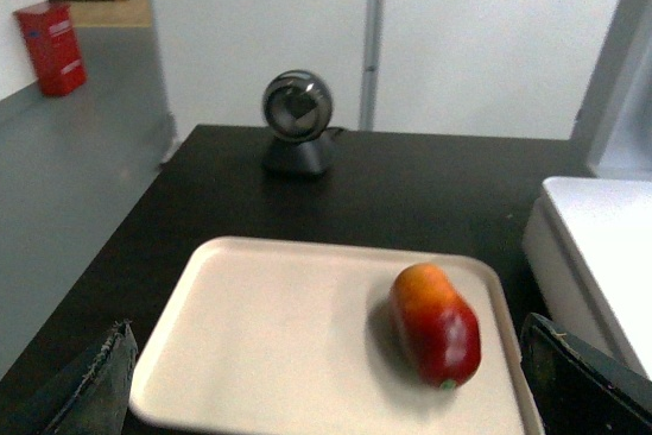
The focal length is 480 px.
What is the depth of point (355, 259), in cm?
49.9
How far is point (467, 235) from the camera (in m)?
0.529
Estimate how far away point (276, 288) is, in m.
0.470
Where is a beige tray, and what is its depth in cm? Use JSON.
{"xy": [272, 348], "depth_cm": 41.0}
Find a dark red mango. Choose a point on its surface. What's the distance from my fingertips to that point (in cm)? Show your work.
Where the fingertips would meet: pixel (325, 336), depth ≈ 10.0 cm
Dark red mango: pixel (437, 322), depth ≈ 35.3 cm
Ahead = object depth − fingertip depth = 35.3 − 10.0 = 25.3 cm
Right of the fingertips ≈ 10.5 cm
Down from the fingertips ≈ 4.8 cm
Distance = √(ahead² + right² + down²) = √(25.3² + 10.5² + 4.8²) = 27.8 cm
